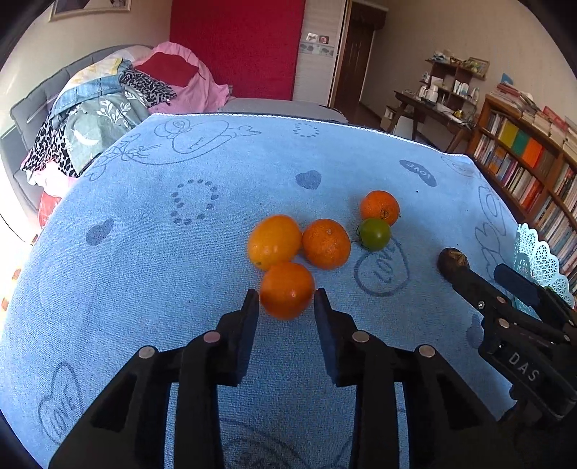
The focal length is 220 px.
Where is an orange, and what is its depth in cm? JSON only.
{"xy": [287, 287], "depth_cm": 12.2}
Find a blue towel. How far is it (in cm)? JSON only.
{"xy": [139, 259], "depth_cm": 15.3}
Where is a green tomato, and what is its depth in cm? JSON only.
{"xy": [373, 232], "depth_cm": 17.9}
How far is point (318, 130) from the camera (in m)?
0.375
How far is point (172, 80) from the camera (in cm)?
106.1
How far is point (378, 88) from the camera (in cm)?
339.1
